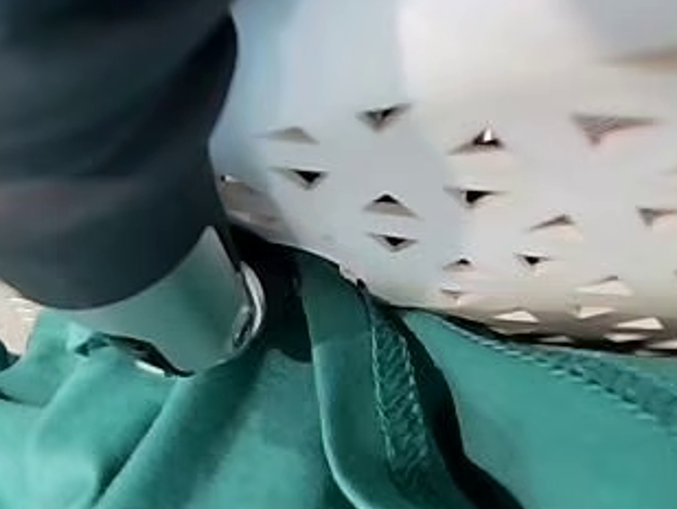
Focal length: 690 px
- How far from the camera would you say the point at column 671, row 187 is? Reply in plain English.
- 74 mm, roughly.
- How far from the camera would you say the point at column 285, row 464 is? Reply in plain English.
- 106 mm, roughly.
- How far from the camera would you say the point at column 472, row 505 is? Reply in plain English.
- 104 mm, roughly.
